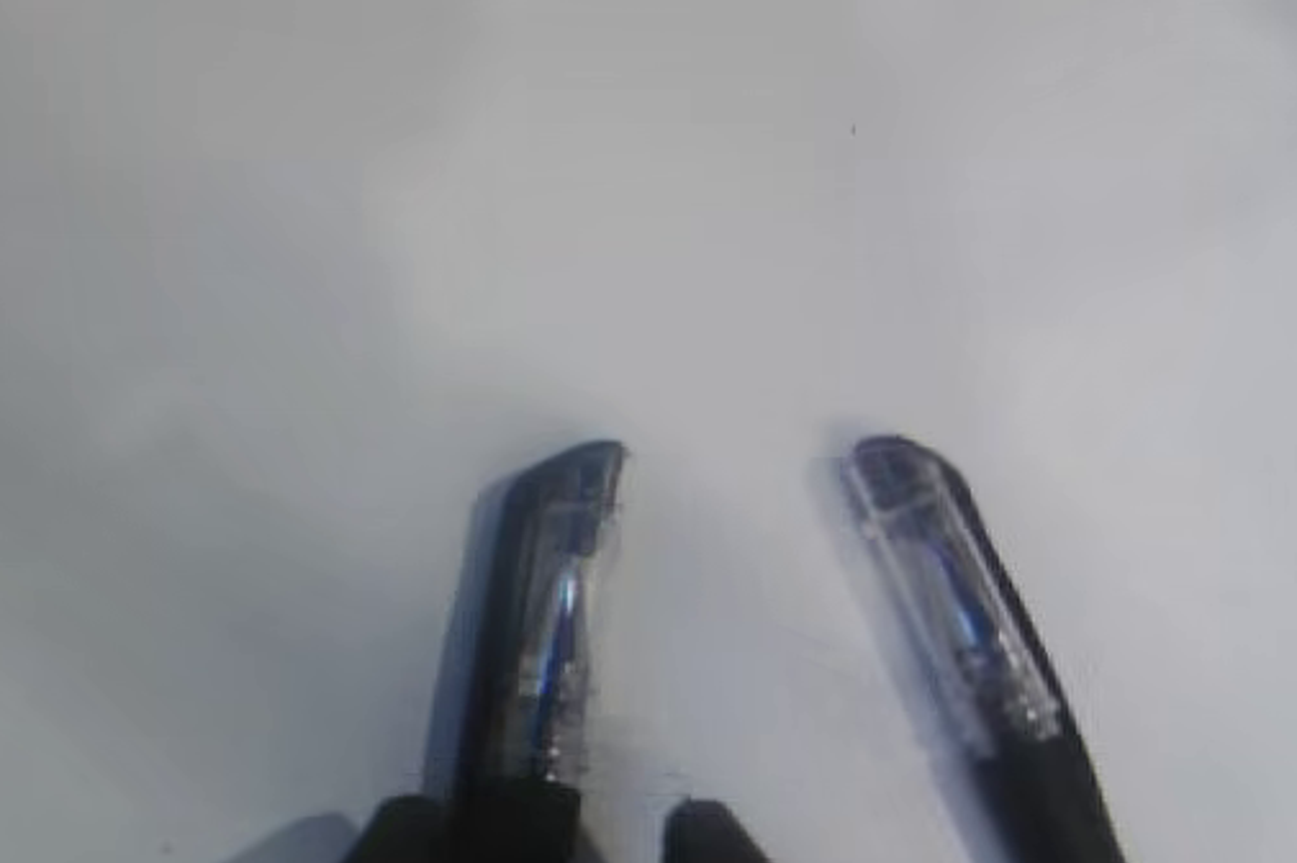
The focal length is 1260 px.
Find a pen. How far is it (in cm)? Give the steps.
Location: (984, 661)
Edge pixels: (1014, 853), (1105, 812)
Apparent span = sqrt((1105 - 1014)**2 + (853 - 812)**2) = 100 px
Actual span ~ 1.1 cm
Distance from the camera = focal length * actual span / apparent span = 1260 * 1.1 / 100 = 13.9 cm
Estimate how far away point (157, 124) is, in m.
0.14
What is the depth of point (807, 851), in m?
0.14
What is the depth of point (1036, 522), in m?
0.15
